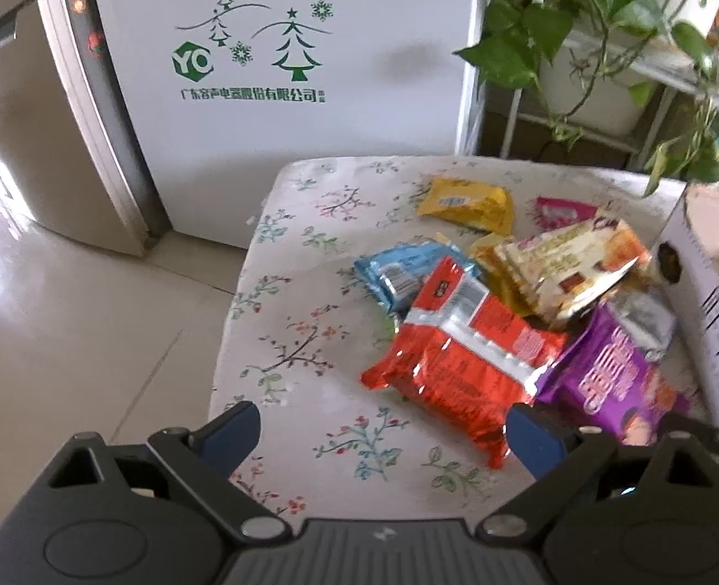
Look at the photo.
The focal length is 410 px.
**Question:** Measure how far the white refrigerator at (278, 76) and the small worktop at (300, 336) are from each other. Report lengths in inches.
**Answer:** 12.4 inches

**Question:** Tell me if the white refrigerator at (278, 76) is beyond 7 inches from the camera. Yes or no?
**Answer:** Yes

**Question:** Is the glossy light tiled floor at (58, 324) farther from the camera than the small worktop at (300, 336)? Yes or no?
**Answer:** Yes

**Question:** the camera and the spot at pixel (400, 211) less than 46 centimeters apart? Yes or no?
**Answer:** Yes

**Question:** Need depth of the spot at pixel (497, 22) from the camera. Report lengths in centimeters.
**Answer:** 34.8 centimeters

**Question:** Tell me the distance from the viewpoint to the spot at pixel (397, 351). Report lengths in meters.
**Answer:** 0.228 meters

